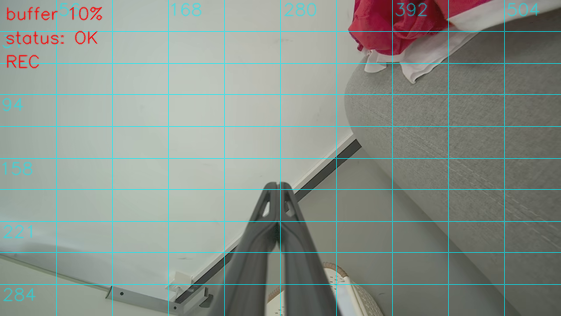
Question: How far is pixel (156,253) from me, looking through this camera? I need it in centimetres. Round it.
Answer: 91 cm

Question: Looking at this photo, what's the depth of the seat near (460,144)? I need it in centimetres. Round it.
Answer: 18 cm

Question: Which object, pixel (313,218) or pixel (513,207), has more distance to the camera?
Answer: Pixel (313,218)

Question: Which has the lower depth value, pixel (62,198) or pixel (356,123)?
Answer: Pixel (356,123)

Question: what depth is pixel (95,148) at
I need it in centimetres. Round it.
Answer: 62 cm

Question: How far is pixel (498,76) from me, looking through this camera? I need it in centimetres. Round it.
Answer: 17 cm

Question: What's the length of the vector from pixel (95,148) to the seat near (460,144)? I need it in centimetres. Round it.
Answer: 84 cm

